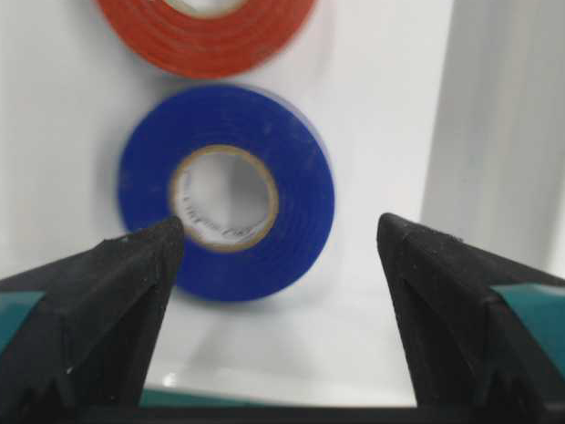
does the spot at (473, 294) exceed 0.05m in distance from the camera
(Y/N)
Y.

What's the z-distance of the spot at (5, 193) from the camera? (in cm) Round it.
22cm from the camera.

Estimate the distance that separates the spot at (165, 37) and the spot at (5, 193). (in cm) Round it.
The distance is about 9cm.

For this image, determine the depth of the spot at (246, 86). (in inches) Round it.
8in, roughly.

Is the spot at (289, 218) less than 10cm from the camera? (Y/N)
N.

